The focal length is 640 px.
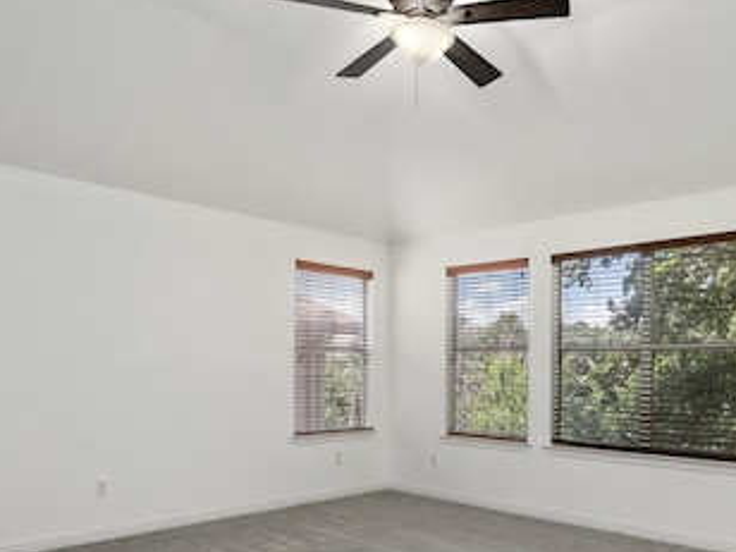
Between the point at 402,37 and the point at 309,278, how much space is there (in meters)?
3.51

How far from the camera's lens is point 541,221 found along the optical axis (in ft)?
18.0

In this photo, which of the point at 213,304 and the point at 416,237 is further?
the point at 416,237

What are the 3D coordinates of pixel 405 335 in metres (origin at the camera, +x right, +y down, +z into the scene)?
(0.40, 0.63, 6.55)

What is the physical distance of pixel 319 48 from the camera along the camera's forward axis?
407 centimetres

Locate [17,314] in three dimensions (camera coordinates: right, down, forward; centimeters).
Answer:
(-229, 29, 457)

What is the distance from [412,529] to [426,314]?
2.27 meters

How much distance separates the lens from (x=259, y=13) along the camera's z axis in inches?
148

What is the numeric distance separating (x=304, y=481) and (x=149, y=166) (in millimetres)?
2962

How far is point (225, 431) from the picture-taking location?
17.8 ft

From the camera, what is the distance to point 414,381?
6.39 metres

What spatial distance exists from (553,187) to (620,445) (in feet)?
6.86

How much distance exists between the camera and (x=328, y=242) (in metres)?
6.32

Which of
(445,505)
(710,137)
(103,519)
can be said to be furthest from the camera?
(445,505)

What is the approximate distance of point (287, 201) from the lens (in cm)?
570

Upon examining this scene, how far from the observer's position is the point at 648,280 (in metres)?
4.76

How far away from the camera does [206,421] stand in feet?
17.4

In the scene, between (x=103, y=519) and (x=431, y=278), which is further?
(x=431, y=278)

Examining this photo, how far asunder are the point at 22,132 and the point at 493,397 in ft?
13.3

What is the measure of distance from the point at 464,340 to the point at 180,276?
8.46ft

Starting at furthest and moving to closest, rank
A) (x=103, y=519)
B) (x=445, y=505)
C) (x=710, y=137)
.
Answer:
1. (x=445, y=505)
2. (x=103, y=519)
3. (x=710, y=137)

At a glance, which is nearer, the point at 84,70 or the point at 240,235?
the point at 84,70

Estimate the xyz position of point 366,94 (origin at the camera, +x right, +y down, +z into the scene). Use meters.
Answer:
(0.02, -1.21, 4.63)
